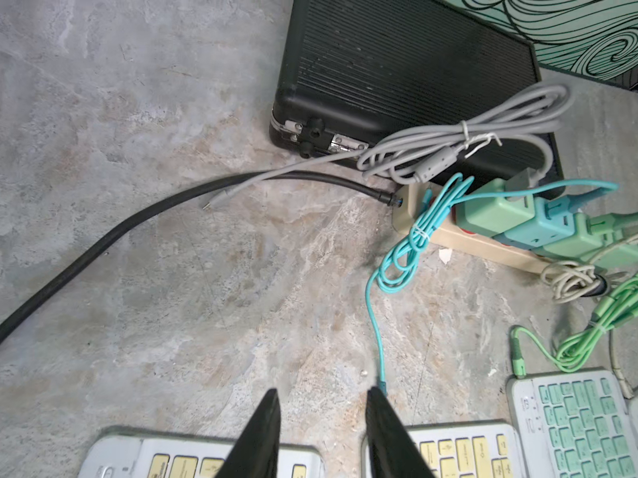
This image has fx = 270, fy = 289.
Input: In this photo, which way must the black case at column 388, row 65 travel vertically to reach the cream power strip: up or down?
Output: down
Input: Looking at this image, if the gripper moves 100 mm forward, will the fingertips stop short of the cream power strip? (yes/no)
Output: Yes.
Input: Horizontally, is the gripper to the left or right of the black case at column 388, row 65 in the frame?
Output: left
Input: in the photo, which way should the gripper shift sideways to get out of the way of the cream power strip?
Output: left
